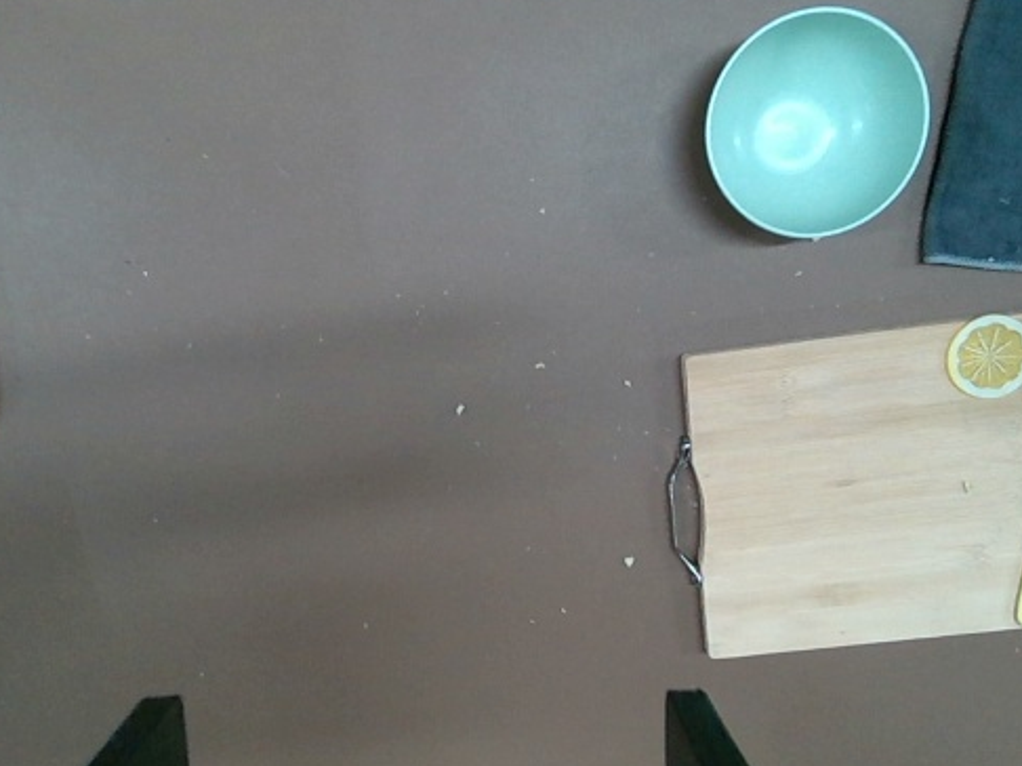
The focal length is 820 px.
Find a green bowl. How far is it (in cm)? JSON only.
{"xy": [821, 102], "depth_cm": 52.4}
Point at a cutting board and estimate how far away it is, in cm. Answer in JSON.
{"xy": [871, 491], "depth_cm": 58.4}
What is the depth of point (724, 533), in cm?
59.8
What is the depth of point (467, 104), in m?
0.547
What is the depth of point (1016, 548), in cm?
58.9
